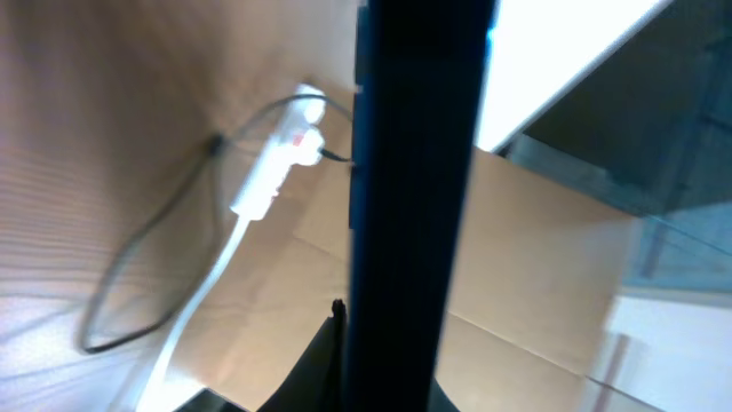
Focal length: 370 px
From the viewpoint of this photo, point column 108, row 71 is 9 in away.
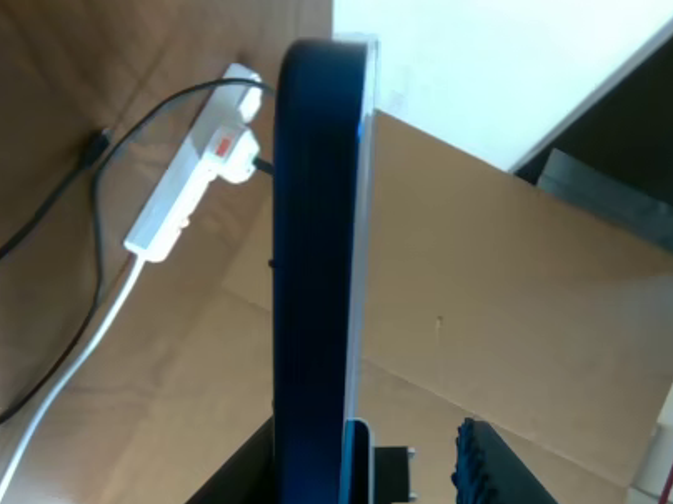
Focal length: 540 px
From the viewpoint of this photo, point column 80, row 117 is 14 in away.
